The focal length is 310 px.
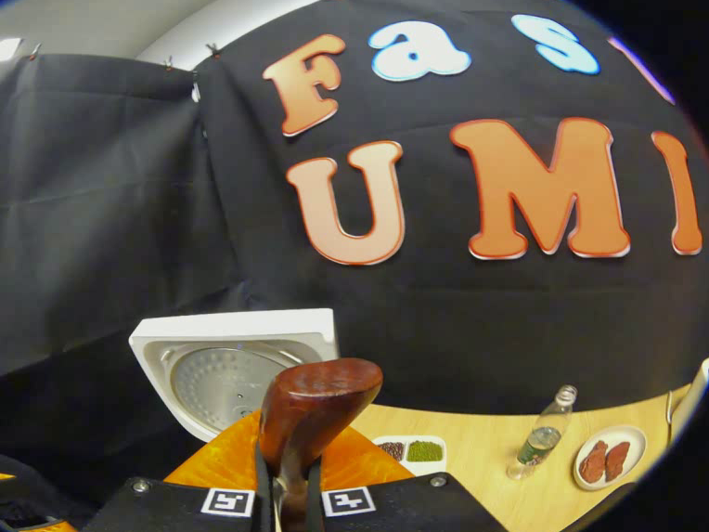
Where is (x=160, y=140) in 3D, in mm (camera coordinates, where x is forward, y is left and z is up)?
(685, 560, 450)

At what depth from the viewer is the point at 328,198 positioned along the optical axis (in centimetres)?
73.2

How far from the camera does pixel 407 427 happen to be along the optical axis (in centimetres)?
57.7

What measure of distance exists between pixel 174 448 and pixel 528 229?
111.3cm

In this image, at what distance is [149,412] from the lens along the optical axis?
1.844ft

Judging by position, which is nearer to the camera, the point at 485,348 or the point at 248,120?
the point at 485,348

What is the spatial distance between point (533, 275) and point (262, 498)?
2.117 feet

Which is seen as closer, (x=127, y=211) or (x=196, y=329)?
(x=196, y=329)

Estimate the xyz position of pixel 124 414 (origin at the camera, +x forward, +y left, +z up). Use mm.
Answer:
(495, 557, -439)

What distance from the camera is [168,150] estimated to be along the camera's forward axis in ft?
2.332

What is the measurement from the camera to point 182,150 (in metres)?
0.756

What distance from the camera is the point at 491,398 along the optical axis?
0.637m

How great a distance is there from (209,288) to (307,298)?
30.0 centimetres

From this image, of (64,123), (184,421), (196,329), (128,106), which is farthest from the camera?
(128,106)

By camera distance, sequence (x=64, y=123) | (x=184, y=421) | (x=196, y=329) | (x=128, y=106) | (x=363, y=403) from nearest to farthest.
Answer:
1. (x=363, y=403)
2. (x=196, y=329)
3. (x=184, y=421)
4. (x=64, y=123)
5. (x=128, y=106)

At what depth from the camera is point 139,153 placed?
0.622m

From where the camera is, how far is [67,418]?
34.9cm

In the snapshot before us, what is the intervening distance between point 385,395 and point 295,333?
67.7 centimetres

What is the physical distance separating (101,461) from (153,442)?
7.19 inches

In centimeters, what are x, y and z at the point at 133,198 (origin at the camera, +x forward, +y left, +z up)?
(60.1, 56.4, 21.5)

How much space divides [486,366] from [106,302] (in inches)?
36.60

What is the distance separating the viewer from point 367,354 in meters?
0.792

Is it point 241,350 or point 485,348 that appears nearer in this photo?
point 241,350
